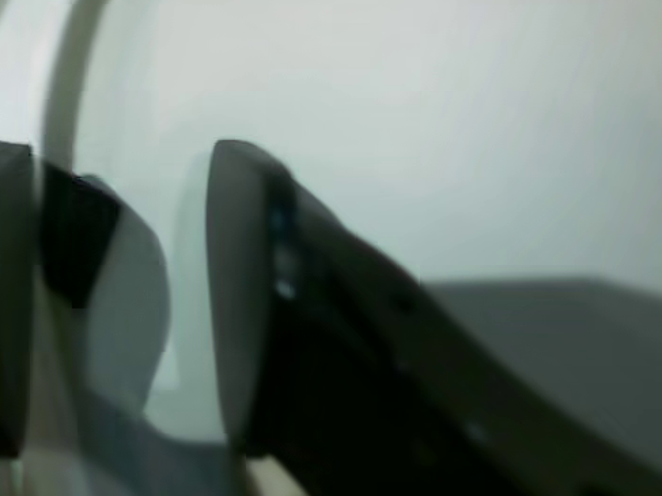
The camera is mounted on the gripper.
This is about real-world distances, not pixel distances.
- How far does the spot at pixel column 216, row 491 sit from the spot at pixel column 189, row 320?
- About 3.2cm, straight-line.
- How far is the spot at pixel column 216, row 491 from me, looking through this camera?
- The camera is 13.6cm from the spot at pixel column 216, row 491.
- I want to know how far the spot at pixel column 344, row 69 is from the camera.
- Estimated at 12.9cm.
